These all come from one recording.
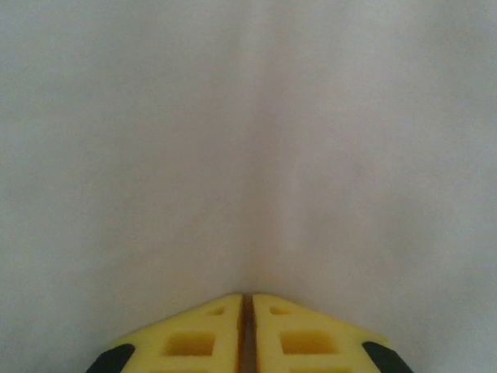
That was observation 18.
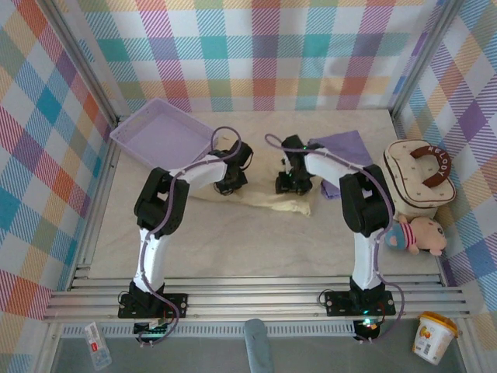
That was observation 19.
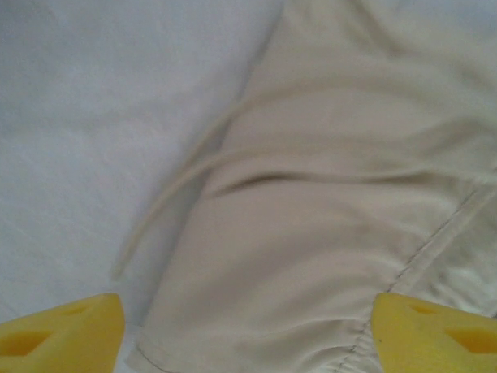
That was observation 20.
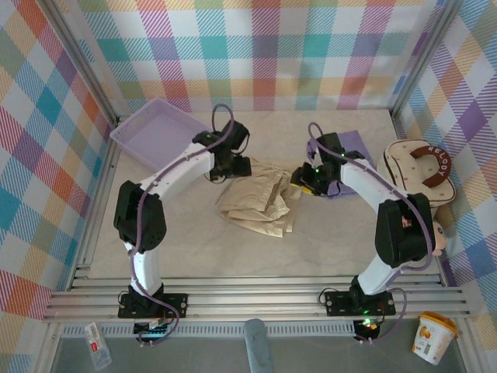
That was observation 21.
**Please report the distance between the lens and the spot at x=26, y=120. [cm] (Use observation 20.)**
18.7 cm

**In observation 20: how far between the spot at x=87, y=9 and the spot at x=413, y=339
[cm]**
22.2 cm

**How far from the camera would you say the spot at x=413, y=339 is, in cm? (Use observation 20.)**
7.3 cm

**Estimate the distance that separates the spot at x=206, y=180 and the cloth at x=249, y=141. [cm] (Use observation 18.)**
1.6 cm

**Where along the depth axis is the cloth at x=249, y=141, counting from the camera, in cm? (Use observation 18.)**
8.8 cm

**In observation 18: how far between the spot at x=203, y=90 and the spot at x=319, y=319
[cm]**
6.4 cm

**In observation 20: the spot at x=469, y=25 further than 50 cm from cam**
no

